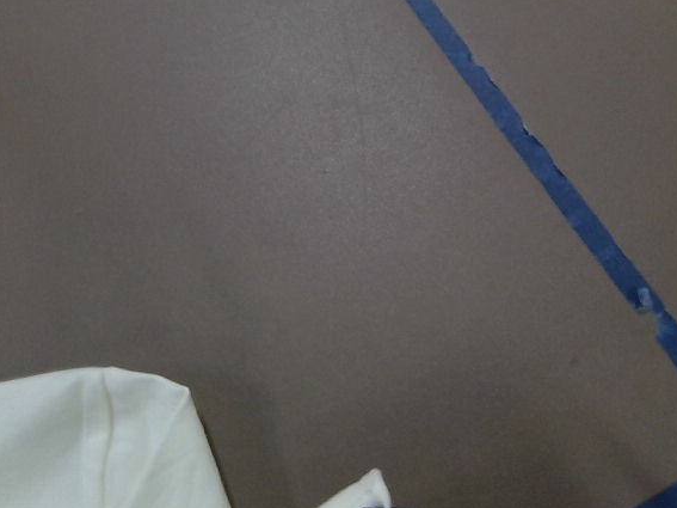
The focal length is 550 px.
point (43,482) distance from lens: 20 cm
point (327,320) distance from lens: 21 cm
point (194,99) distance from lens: 24 cm
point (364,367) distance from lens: 20 cm
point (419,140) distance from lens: 23 cm
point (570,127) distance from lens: 22 cm
